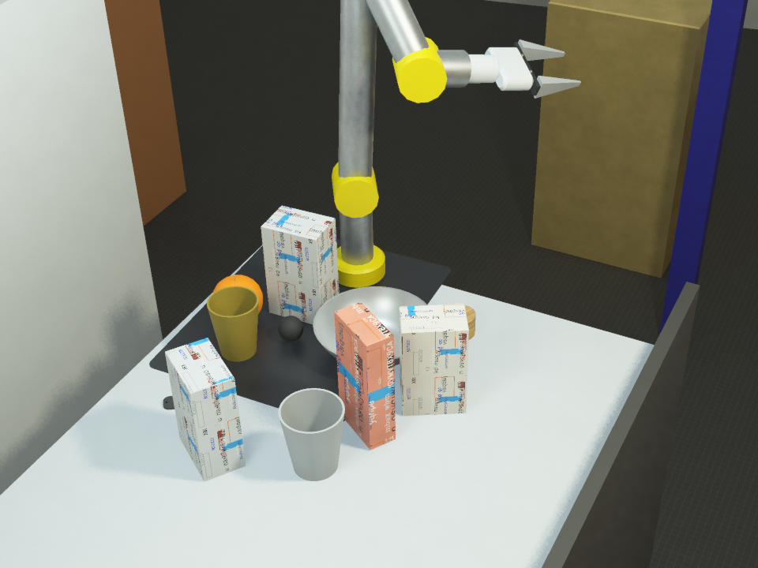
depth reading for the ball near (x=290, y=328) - 1.75 meters
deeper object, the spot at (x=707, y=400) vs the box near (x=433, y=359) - the spot at (x=707, y=400)
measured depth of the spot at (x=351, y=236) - 1.84 meters
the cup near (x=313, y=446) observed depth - 1.48 meters
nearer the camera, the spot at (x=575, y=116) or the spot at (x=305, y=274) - the spot at (x=305, y=274)
